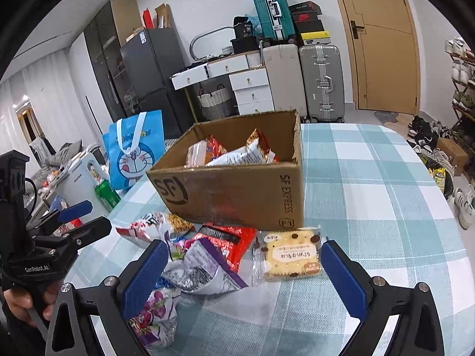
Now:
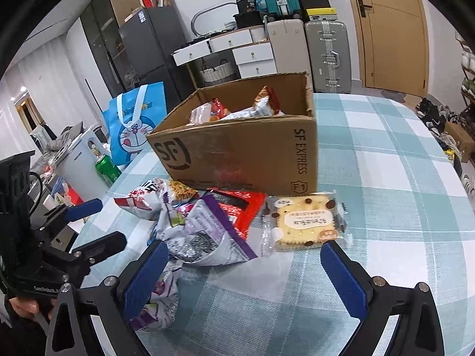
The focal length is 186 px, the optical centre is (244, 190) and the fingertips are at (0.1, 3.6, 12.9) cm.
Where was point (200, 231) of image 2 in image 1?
[197, 266]
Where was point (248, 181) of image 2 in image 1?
[240, 218]
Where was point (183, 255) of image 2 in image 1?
[182, 286]
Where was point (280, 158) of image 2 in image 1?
[268, 199]
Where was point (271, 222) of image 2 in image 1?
[260, 255]
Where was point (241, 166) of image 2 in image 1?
[234, 205]
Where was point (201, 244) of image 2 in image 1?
[197, 276]
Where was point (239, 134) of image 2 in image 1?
[232, 178]
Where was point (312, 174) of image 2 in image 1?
[297, 212]
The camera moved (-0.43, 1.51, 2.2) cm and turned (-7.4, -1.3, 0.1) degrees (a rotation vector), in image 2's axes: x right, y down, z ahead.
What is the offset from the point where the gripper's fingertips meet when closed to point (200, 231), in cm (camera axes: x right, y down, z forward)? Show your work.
In image 1: (197, 266)
Lens distortion: small
Corrected for the turn = (197, 266) rotated by (7.4, 1.3, -0.1) degrees = (203, 239)
Parallax in y = 239 - 231 = 8 px, too small to triangulate
Depth ≈ 12.8 cm
Right of the camera ≈ -3.2 cm
Down from the camera ≈ 2.9 cm
Offset = (right, down, depth) - fingertips = (-3.2, 2.9, 12.8) - (0.1, 3.6, 12.9) = (-3.3, -0.7, -0.1) cm
Would the fingertips close on that exact spot? maybe
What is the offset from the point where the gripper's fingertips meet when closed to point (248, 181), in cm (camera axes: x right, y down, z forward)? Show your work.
In image 1: (240, 218)
Lens distortion: small
Corrected for the turn = (240, 218) rotated by (7.4, 1.3, -0.1) degrees = (244, 194)
Parallax in y = 194 - 181 = 13 px
Pixels from centre = 194 - 190 = 4 px
Depth = (focal length · move down - pixels from centre · move ahead) / parallax = (186 · 1.51 - 4 · 2.2) / 13 = (280.86 - 8.8) / 13 = 272.06 / 13 = 20.9 cm
Right of the camera = (x - centre x) · depth / focal length = (248 - 244) · 20.9 / 186 = 0.4 cm
Down from the camera = (y - centre y) · depth / focal length = (181 - 190) · 20.9 / 186 = -1.0 cm
Offset = (right, down, depth) - fingertips = (0.4, -1.0, 20.9) - (0.1, 3.6, 12.9) = (0.3, -4.6, 8.0) cm
Would the fingertips close on that exact spot? no
